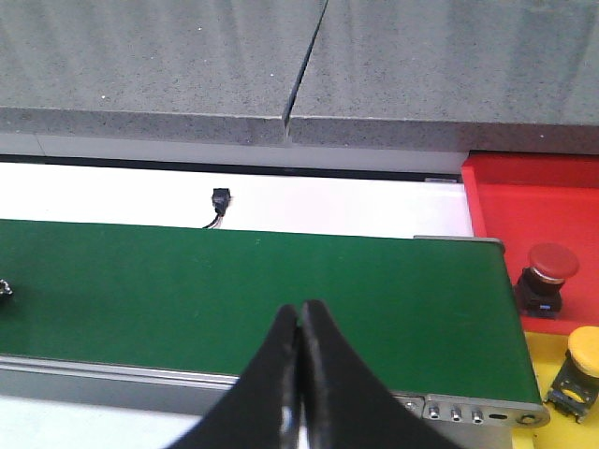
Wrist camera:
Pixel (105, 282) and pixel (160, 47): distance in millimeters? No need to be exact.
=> 454
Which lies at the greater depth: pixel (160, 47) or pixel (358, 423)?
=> pixel (160, 47)
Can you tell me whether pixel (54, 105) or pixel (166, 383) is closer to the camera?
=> pixel (166, 383)
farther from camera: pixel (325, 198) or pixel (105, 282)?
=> pixel (325, 198)
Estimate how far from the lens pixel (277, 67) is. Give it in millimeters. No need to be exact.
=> 649
